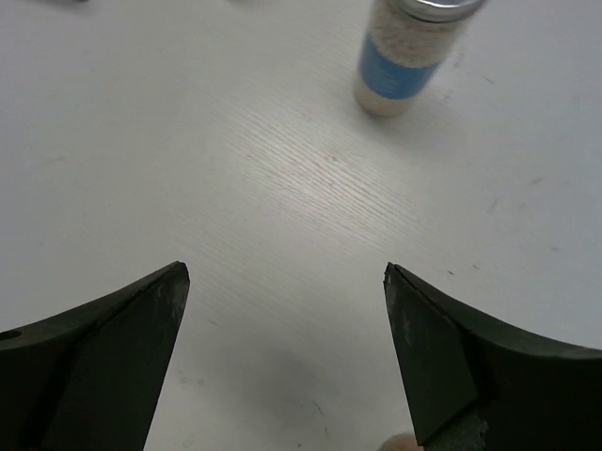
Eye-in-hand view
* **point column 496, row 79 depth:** 32.4 cm
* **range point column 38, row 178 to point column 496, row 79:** 42.3 cm
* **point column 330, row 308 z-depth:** 31.9 cm
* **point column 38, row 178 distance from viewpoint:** 33.4 cm
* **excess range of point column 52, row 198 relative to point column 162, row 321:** 21.0 cm
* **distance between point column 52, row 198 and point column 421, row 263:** 33.7 cm
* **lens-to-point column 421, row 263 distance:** 31.8 cm
